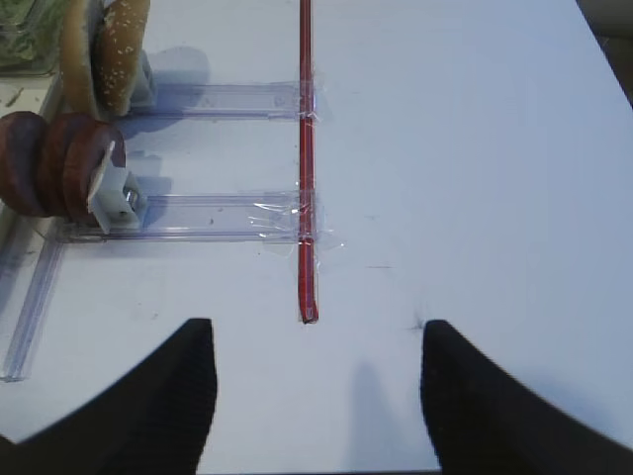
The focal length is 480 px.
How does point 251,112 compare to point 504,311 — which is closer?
point 504,311

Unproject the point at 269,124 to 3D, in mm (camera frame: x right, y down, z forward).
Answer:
(-36, -72, 353)

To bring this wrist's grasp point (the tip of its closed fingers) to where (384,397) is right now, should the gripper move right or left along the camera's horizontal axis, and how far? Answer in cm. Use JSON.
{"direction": "right", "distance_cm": 3.3}

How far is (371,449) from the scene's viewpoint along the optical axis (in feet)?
0.760

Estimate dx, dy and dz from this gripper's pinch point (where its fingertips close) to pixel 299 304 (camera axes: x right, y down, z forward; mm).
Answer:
(-11, 13, 153)

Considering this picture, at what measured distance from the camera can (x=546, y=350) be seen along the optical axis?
259mm

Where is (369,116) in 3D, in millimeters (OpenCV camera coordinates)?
(37, -78, 356)

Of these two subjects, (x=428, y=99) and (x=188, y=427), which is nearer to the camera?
(x=188, y=427)

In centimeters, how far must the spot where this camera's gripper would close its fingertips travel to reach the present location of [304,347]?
14.4

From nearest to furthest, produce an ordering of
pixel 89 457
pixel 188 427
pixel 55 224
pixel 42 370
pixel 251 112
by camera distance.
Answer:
1. pixel 89 457
2. pixel 188 427
3. pixel 42 370
4. pixel 55 224
5. pixel 251 112

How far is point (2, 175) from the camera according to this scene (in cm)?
24.2

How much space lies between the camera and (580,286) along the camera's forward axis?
0.281 meters

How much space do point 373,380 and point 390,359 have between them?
0.047 feet

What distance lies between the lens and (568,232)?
11.89 inches

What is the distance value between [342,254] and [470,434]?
0.205m

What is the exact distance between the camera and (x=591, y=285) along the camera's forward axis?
0.282 metres

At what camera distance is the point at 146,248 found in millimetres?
290

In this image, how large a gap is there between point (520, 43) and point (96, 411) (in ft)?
1.406

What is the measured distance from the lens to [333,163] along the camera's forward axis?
13.00 inches

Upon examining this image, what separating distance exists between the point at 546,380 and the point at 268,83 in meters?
0.276

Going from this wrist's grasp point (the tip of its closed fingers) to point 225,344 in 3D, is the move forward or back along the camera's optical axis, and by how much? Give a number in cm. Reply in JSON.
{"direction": "forward", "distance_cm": 13.9}

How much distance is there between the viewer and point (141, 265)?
0.284 meters

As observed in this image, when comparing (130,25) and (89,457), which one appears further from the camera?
(130,25)

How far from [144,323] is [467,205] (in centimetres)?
20.7

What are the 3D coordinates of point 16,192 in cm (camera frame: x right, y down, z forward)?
(-15.4, -1.5, 24.7)

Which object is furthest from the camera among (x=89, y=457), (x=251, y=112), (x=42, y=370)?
(x=251, y=112)

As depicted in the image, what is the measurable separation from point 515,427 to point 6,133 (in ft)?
0.862
